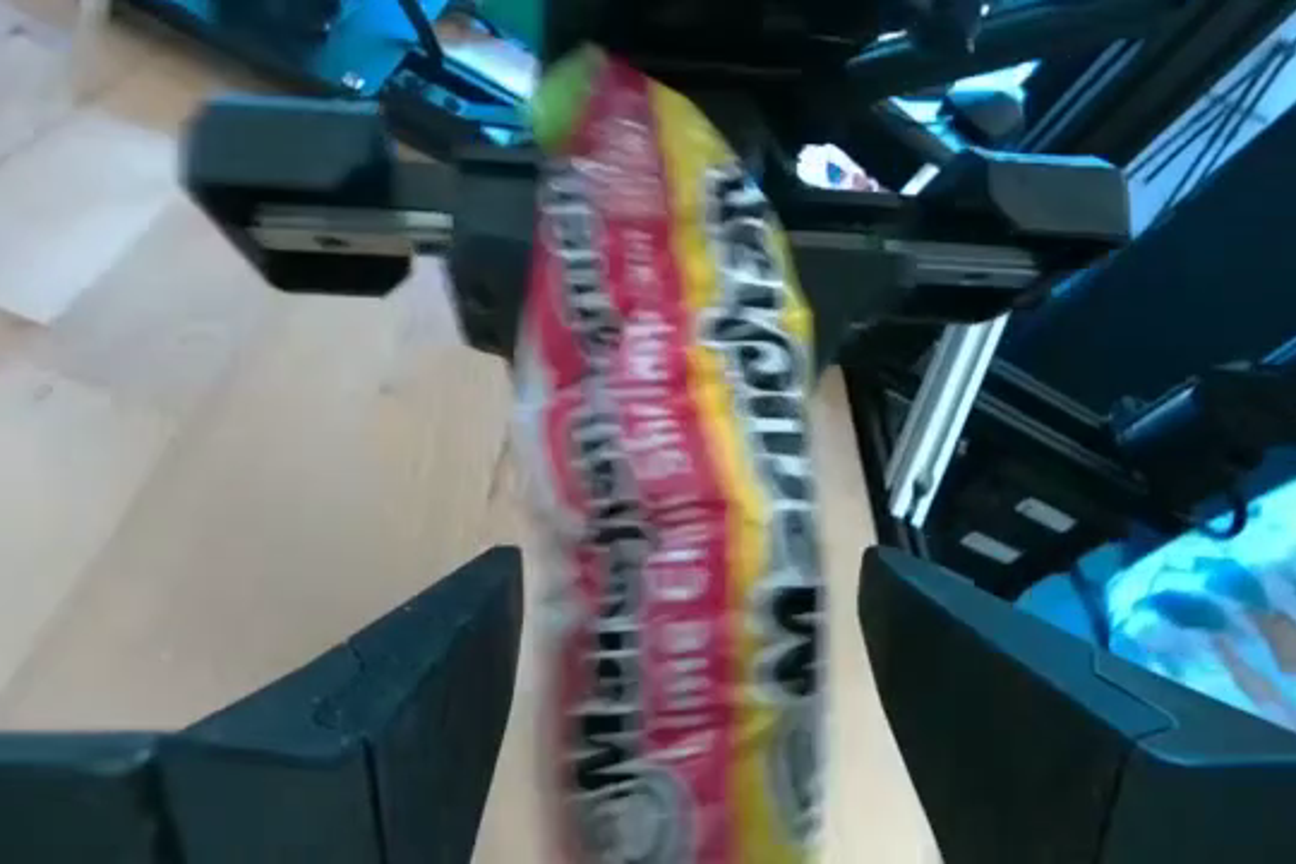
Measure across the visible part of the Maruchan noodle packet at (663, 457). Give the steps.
Real span: about 4.2 cm
Edges: (525, 463), (810, 451)
Span in pixels = sqrt((810 - 525)^2 + (463 - 451)^2) = 285 px
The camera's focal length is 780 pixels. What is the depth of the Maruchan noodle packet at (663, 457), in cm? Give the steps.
Distance from the camera = focal length * real span / span in pixels = 780 * 4.2 / 285 = 11.5 cm
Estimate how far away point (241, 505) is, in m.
0.228
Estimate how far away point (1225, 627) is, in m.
1.885
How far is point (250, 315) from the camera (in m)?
0.273
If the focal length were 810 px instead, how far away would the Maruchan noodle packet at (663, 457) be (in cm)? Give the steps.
Distance from the camera = focal length * real span / span in pixels = 810 * 4.2 / 285 = 11.9 cm
